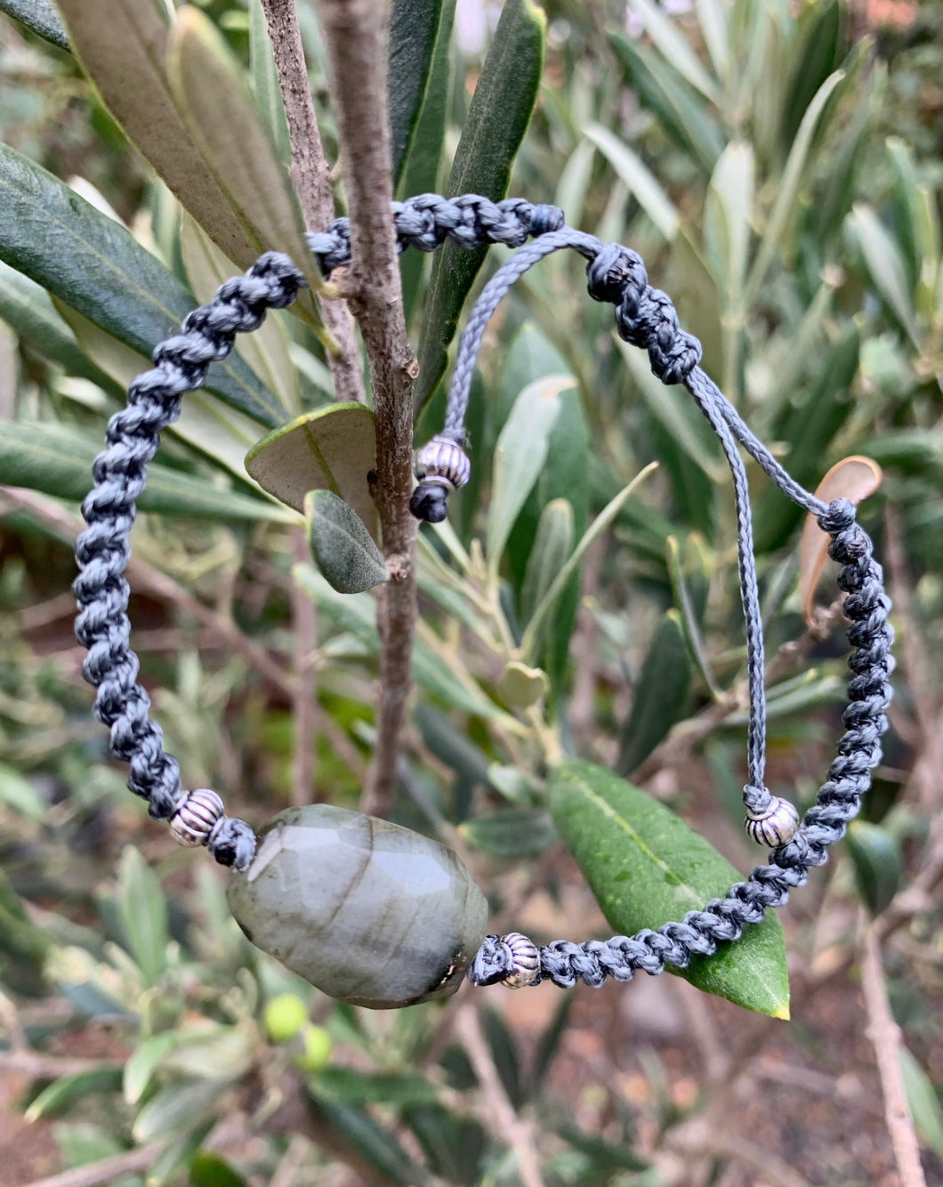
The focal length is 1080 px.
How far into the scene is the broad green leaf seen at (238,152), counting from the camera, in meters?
0.081 meters
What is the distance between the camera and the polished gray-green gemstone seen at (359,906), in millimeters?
93 millimeters
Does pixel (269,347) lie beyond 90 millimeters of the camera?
Yes
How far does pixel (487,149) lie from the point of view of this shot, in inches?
3.8 inches
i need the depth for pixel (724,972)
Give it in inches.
3.8 inches
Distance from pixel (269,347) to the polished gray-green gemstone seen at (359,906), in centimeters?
6.0 centimeters
